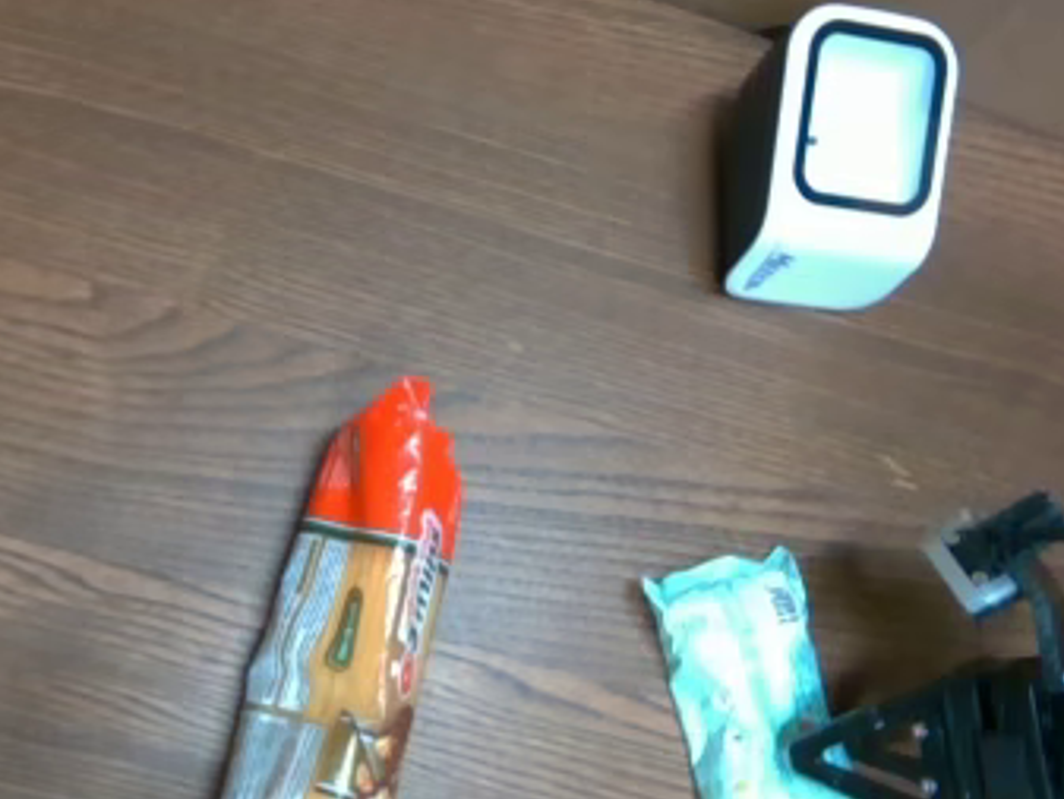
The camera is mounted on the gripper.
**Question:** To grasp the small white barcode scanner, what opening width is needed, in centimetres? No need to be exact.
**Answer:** 10 centimetres

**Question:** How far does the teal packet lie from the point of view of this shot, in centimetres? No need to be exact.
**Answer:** 47 centimetres

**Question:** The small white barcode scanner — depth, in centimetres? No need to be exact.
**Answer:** 47 centimetres

